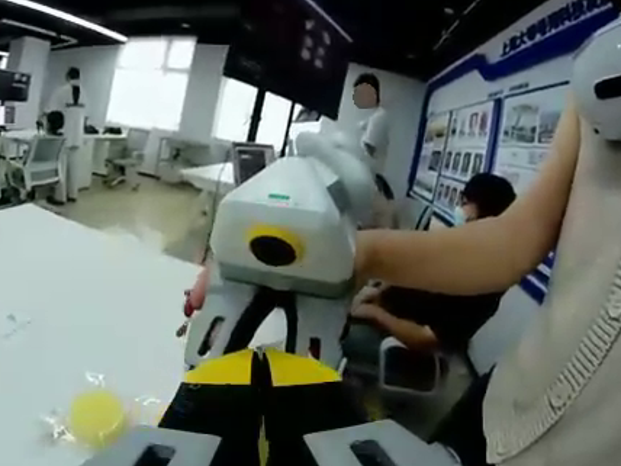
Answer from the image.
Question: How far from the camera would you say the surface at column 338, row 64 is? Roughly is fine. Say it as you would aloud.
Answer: One hundred three centimetres

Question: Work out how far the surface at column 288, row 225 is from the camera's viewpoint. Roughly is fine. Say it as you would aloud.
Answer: Fourteen centimetres

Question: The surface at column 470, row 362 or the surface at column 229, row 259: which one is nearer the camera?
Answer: The surface at column 229, row 259

